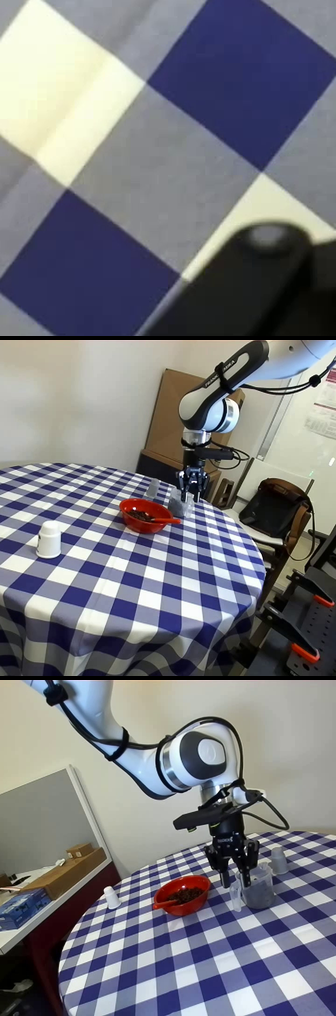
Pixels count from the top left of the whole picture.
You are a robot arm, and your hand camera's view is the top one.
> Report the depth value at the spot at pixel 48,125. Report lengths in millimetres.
Maybe 274 mm.
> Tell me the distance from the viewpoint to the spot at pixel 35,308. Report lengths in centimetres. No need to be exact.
Its depth is about 29 cm.
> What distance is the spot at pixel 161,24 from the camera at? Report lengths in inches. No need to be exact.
10 in, roughly.
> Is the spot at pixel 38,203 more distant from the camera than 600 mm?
nope
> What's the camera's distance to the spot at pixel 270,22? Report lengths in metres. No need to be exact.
I'd estimate 0.24 m.
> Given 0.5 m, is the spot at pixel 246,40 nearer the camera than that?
yep
